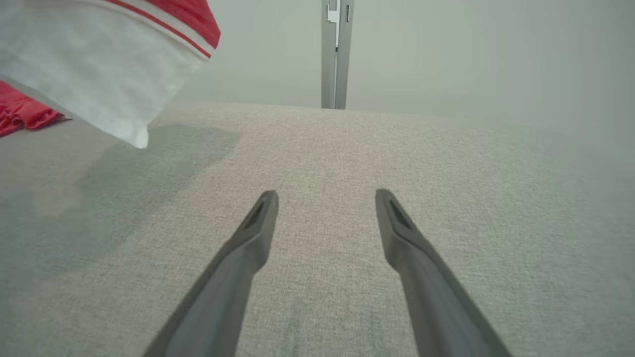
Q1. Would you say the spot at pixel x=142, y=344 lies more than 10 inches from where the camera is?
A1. No.

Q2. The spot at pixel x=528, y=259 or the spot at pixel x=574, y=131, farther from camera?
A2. The spot at pixel x=574, y=131.

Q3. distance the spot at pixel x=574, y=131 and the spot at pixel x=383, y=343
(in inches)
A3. Around 33.5 inches.

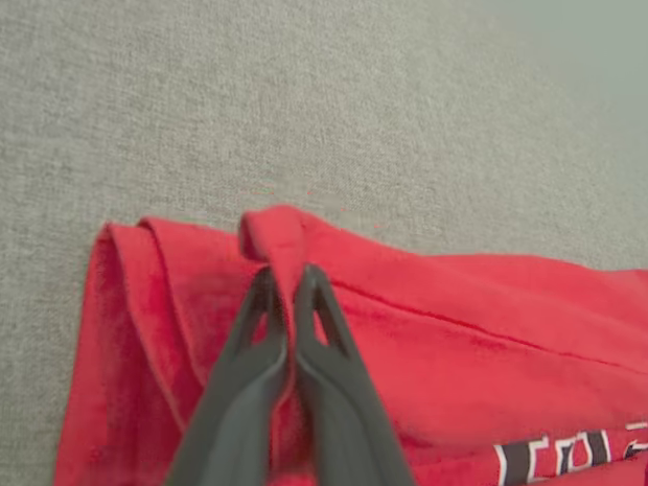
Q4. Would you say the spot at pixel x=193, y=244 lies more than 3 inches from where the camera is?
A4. Yes.

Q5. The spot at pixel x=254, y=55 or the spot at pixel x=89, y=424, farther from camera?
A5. The spot at pixel x=254, y=55.

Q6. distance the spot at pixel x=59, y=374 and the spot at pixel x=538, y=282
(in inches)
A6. Around 7.8 inches.

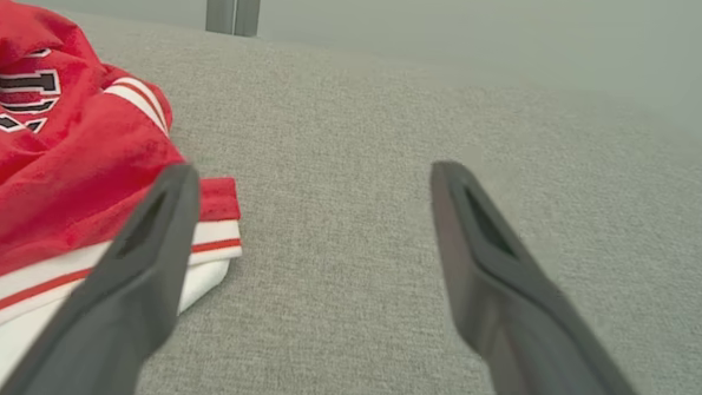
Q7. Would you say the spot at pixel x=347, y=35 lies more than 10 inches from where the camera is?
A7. Yes.

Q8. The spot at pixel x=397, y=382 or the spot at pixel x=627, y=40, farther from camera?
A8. The spot at pixel x=627, y=40.

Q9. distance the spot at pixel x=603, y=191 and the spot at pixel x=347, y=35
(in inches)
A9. Around 18.0 inches.

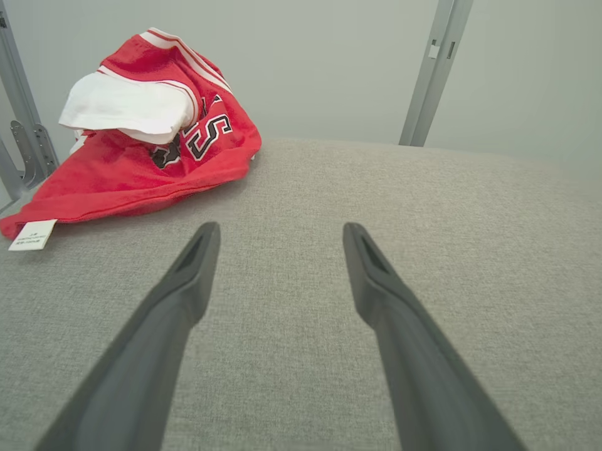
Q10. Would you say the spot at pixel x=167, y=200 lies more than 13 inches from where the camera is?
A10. No.

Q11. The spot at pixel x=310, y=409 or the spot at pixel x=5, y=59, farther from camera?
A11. The spot at pixel x=5, y=59.

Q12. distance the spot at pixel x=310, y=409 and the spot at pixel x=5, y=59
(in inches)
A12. Around 34.8 inches.

